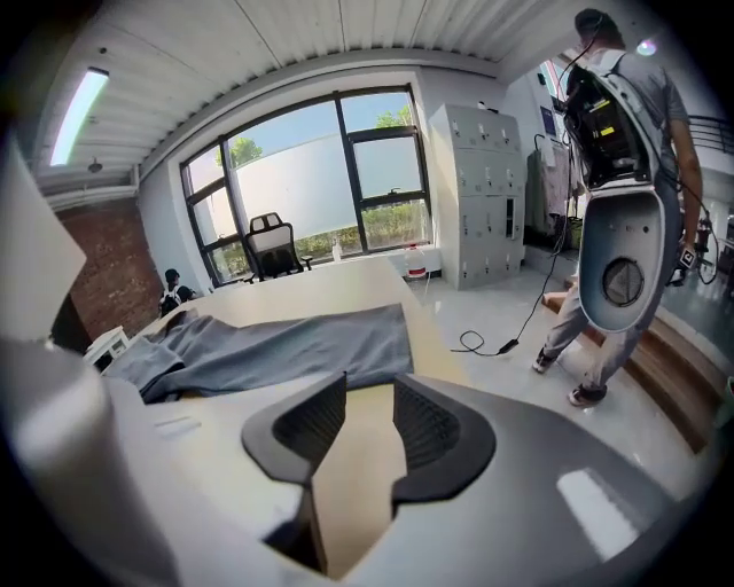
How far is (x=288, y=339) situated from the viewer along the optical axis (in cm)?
23.9

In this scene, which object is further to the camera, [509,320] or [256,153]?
[256,153]

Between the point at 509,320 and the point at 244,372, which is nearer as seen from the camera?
the point at 244,372

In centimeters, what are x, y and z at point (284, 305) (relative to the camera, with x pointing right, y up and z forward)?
(-19.5, -3.5, 36.1)

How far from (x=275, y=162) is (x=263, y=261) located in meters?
1.363

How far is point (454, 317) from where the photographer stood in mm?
1394

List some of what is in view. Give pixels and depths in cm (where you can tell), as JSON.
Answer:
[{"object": "backpack", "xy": [621, 92]}, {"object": "outstretched sleeve", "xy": [298, 345], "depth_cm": 22.6}, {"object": "cable", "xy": [509, 346]}]

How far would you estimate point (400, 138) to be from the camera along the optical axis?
5.557 ft

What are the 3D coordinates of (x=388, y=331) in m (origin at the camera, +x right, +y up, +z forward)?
(0.021, -0.056, 0.223)

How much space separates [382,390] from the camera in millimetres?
152

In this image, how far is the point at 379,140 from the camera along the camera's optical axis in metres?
1.699

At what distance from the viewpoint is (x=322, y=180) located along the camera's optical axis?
1.894 m

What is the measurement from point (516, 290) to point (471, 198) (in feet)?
3.357

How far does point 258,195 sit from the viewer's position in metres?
1.898

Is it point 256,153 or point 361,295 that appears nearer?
point 361,295

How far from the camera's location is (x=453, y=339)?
3.888ft

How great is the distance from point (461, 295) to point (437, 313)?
392 millimetres

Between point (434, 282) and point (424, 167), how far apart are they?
141.9 centimetres
